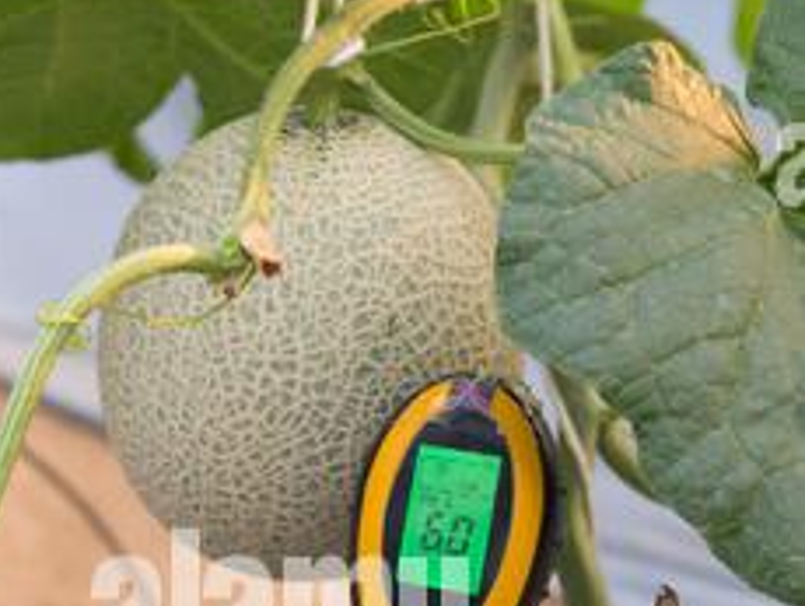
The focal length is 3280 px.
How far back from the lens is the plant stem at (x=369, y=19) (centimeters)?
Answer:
93.4 cm
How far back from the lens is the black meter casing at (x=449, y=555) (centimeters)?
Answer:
92.7 cm
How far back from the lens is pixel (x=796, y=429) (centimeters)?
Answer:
87.9 cm
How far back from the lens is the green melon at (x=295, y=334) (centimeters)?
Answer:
96.3 cm
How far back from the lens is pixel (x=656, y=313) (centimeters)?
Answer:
87.8 cm
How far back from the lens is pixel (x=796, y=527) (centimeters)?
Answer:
87.3 cm
